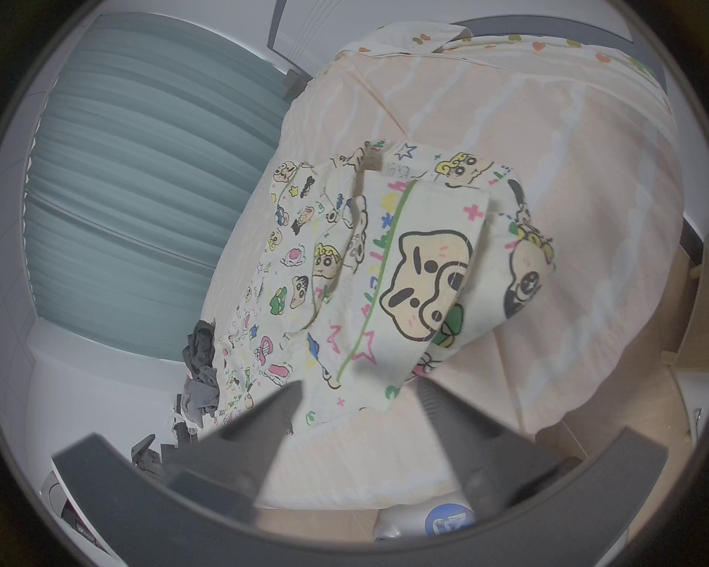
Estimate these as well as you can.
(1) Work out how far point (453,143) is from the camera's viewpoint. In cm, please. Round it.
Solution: 14 cm
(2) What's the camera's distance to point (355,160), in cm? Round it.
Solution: 18 cm
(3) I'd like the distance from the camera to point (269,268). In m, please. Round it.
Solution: 0.34 m
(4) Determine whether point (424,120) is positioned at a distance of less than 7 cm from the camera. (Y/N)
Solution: N
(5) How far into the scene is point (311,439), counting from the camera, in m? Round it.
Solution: 0.17 m
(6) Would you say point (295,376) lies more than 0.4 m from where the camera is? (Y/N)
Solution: N
